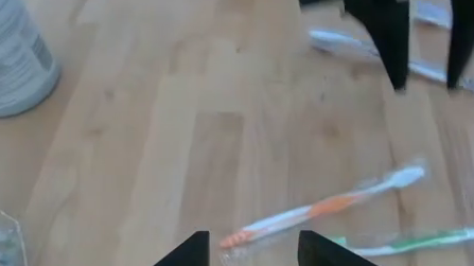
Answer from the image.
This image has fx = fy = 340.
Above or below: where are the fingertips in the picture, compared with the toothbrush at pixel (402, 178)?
below
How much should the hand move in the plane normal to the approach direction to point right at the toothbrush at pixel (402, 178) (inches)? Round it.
right by 6; down by 2
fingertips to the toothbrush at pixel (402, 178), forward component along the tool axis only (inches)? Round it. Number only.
7
